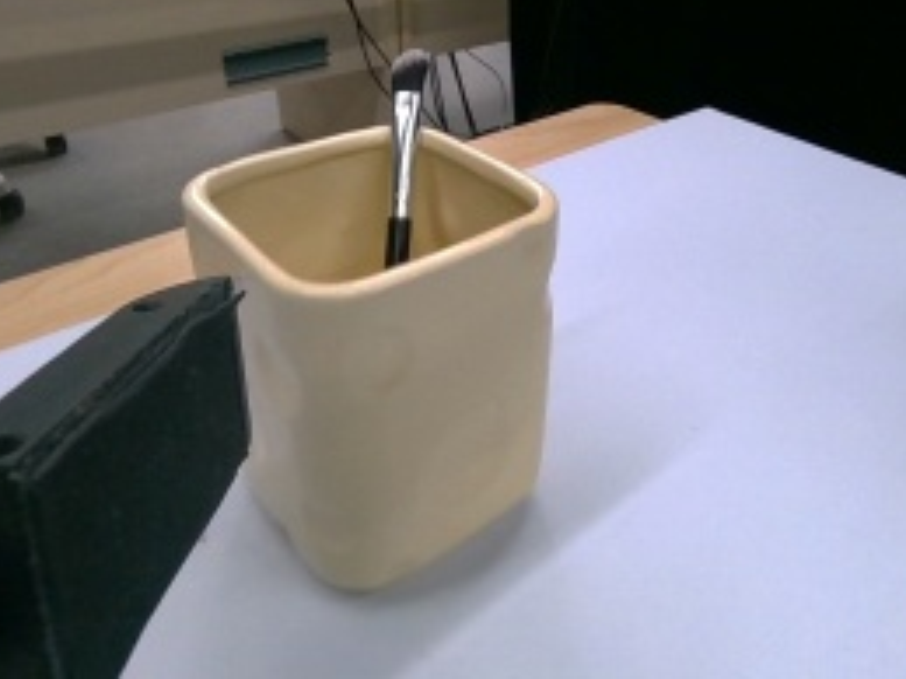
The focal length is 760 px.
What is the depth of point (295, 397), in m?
0.18
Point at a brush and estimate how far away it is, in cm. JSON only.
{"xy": [404, 155], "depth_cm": 23.5}
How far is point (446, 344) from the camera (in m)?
0.19
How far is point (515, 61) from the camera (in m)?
1.47
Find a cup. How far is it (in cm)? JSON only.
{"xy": [379, 365], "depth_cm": 17.6}
